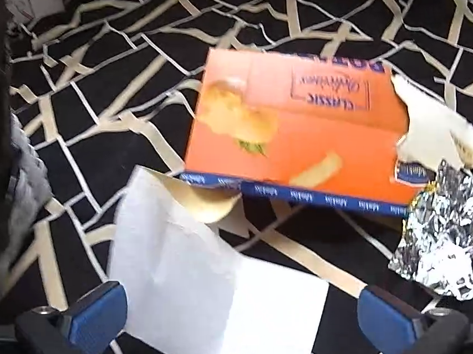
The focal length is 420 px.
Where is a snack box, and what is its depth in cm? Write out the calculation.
Location: (304, 129)
Opposite edges: (196, 110), (396, 141)
Size in pixels = √((396 - 196)² + (141 - 110)²) = 202 px
True size ≈ 10.8 cm
Depth = focal length × true size / size in pixels = 420 × 10.8 / 202 = 22.5 cm
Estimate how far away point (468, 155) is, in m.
0.230
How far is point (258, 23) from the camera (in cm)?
35.8
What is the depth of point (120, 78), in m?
0.324
